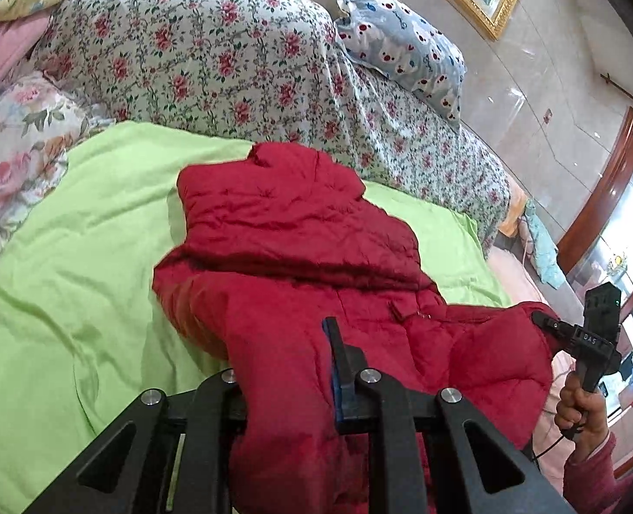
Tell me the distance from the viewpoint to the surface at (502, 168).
about 93.3 cm
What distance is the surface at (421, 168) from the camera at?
about 80.0 cm
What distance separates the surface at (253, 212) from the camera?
about 33.9 cm
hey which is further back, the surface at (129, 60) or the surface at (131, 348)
the surface at (129, 60)
